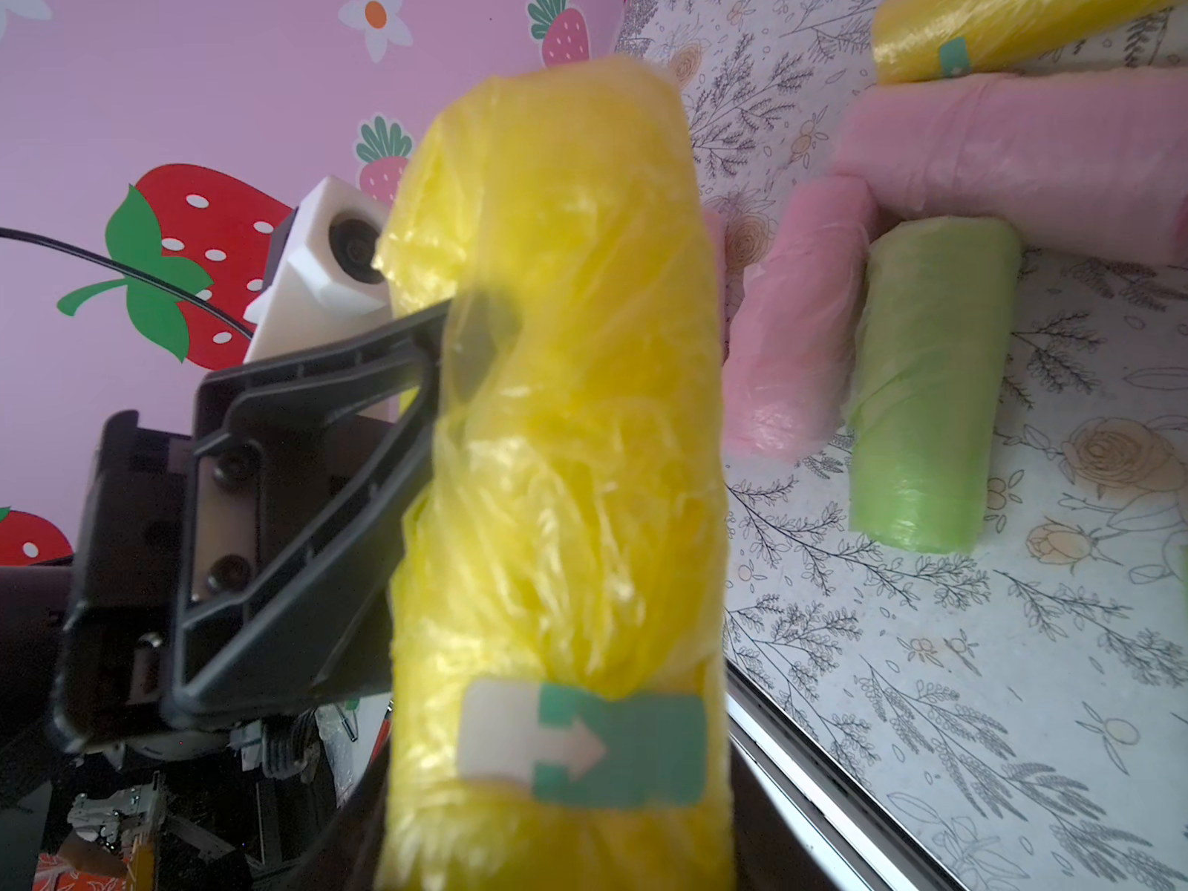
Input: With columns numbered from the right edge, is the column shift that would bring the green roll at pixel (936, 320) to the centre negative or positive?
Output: positive
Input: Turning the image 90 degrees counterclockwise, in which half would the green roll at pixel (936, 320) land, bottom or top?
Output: top
